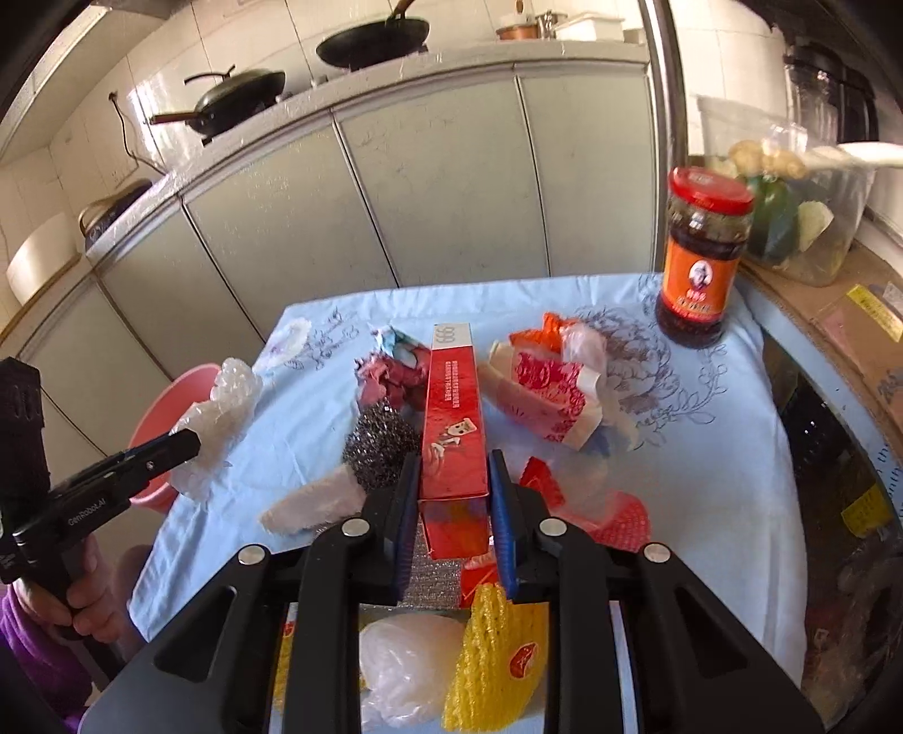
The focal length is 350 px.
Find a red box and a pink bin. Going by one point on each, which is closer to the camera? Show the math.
Red box: pixel (452, 480), depth ≈ 11.0 cm
Pink bin: pixel (192, 388), depth ≈ 41.1 cm
Comparison: 11.0 < 41.1
Closer to the camera: red box
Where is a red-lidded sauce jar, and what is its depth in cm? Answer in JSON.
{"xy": [710, 207], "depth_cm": 15.4}
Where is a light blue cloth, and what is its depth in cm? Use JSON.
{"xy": [710, 470], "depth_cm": 17.3}
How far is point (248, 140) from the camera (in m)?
0.496
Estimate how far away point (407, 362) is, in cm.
23.1
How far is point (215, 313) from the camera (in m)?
0.741
